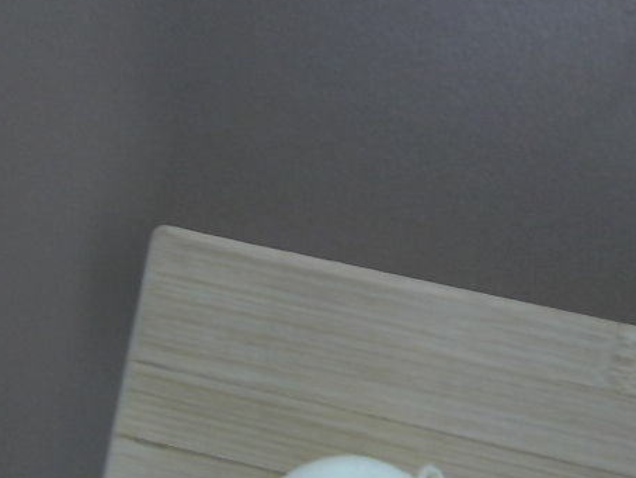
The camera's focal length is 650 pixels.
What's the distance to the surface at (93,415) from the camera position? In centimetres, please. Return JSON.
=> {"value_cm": 20.7}
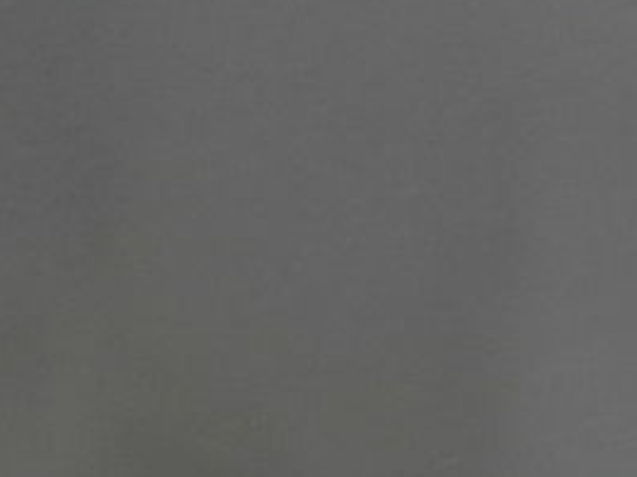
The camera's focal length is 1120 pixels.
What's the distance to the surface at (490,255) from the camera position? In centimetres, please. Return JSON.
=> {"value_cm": 27.1}
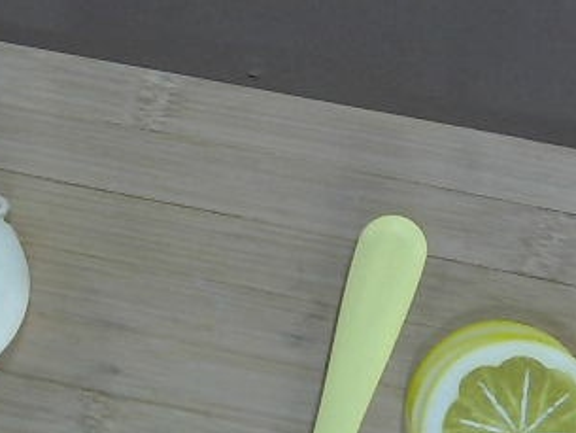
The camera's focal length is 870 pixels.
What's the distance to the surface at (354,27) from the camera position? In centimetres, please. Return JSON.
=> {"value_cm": 29.2}
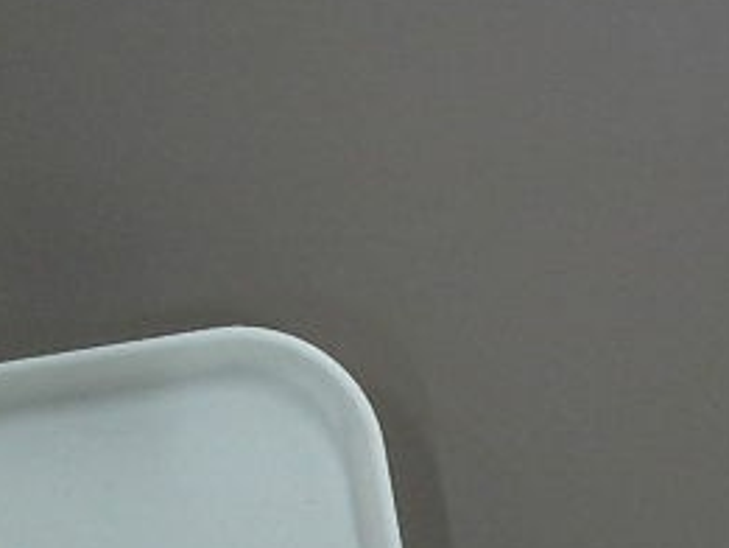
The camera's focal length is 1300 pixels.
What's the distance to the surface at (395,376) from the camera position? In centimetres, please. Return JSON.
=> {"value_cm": 32.8}
